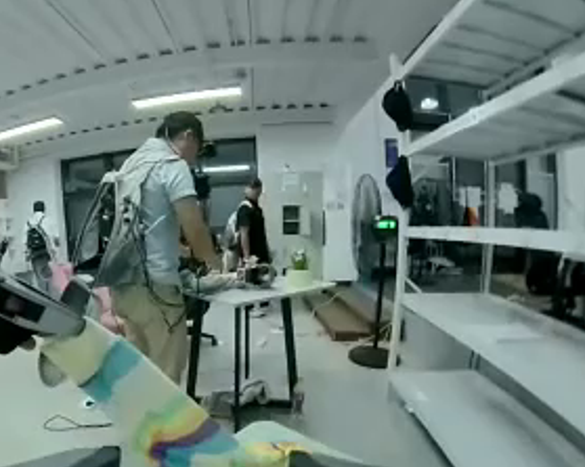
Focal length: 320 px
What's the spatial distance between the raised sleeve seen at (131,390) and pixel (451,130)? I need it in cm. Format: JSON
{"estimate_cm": 145}
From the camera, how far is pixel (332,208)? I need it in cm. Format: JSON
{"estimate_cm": 472}
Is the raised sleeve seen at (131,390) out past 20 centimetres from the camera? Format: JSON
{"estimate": true}
